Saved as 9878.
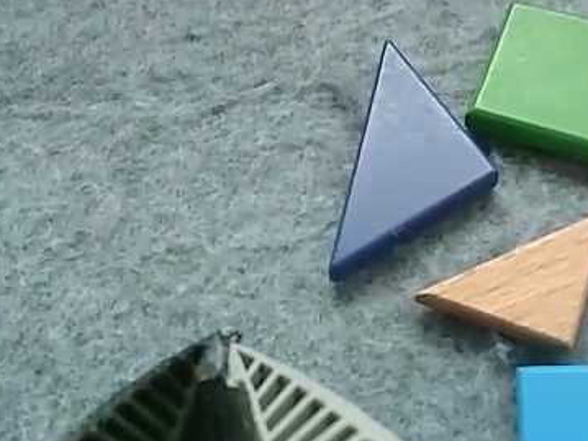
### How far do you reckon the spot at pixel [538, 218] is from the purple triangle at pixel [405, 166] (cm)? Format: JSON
{"answer_cm": 3.3}

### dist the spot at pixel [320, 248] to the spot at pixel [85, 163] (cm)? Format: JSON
{"answer_cm": 7.2}

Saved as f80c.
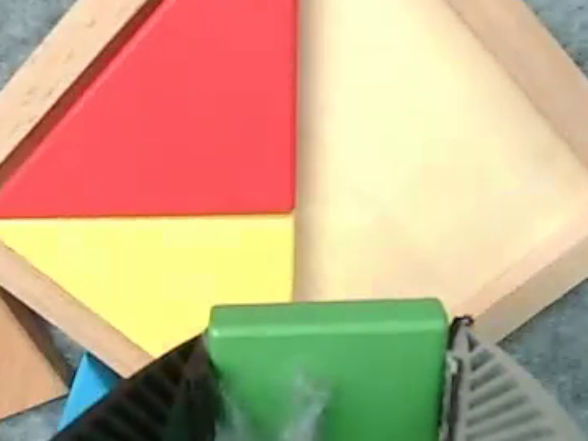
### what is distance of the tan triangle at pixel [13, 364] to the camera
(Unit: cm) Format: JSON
{"answer_cm": 17.4}

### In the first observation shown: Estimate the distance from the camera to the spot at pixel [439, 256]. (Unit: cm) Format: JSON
{"answer_cm": 17.7}

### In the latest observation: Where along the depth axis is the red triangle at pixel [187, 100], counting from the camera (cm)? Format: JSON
{"answer_cm": 14.7}

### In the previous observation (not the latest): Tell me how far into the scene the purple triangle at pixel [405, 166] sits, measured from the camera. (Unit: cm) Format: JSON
{"answer_cm": 17.7}

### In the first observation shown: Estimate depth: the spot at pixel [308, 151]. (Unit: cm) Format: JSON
{"answer_cm": 19.4}

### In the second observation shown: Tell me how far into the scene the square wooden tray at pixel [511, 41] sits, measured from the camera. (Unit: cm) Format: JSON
{"answer_cm": 14.6}

